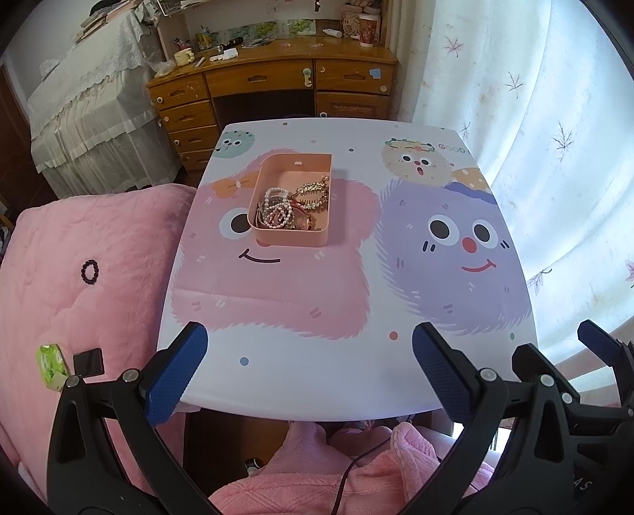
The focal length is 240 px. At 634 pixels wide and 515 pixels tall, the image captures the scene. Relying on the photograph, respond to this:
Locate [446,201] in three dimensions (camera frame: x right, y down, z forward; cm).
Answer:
(28.0, -9.8, 44.1)

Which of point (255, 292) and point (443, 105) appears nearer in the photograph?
point (255, 292)

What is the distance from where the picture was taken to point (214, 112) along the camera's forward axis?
102.8 centimetres

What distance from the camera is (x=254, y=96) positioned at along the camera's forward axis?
1.001m

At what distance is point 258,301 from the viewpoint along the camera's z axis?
359 mm

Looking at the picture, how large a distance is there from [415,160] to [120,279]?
0.839 metres

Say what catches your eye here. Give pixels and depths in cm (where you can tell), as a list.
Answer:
- wooden desk (273, 83): 89.5 cm
- white curtain (554, 158)
- pink rectangular tray (291, 237): 38.2 cm
- pearl bracelet (276, 208)
- cartoon-print table (317, 376): 30.2 cm
- dark bead bracelet (90, 272)

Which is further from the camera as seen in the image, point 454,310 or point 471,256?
point 471,256

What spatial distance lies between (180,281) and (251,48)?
1.190 meters

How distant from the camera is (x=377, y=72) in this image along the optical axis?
0.803 m

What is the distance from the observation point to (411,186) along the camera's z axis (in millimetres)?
461

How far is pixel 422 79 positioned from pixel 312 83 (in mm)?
516

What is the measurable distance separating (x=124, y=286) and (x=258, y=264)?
0.465m

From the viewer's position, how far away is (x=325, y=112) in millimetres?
1017

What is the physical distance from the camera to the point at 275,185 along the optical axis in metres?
0.469

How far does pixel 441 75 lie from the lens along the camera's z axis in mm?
500

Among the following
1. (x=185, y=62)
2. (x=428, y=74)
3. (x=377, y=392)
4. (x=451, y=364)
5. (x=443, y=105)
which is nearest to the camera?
(x=451, y=364)

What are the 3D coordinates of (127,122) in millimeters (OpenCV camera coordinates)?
(-994, -685, 901)
